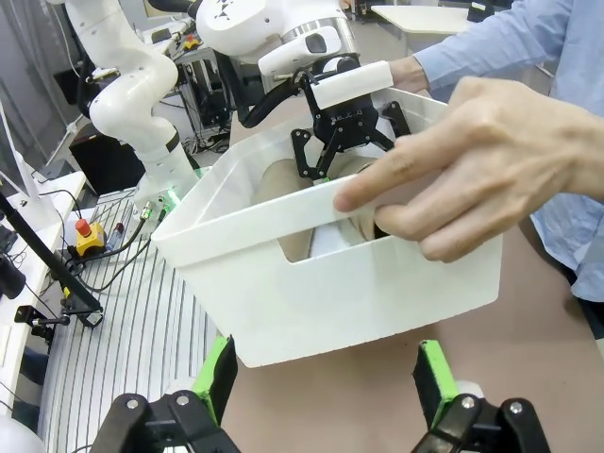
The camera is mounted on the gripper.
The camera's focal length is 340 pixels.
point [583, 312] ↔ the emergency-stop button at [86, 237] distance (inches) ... 45.0
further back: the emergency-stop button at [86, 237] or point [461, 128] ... emergency-stop button at [86, 237]
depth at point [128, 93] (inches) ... 23.2
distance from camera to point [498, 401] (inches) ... 14.5
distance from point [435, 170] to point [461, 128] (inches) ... 1.1
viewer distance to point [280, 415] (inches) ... 16.1
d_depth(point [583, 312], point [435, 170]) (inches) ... 9.9
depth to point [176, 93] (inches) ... 89.4
